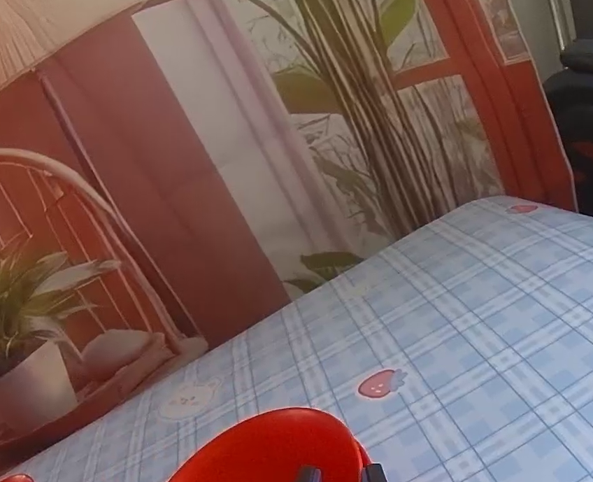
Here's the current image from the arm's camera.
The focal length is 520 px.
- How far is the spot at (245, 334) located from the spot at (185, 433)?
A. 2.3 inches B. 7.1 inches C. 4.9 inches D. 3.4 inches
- C.
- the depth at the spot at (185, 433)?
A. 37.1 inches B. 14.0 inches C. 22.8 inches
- B.
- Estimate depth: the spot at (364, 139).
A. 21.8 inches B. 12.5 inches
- A.
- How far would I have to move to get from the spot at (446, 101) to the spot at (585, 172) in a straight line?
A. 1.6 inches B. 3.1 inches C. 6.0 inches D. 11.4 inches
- D.
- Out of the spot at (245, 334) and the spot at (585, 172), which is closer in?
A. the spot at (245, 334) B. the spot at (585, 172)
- A.
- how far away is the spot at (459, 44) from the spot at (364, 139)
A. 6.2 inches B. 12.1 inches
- A.
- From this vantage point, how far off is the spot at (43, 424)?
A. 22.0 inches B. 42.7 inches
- A.
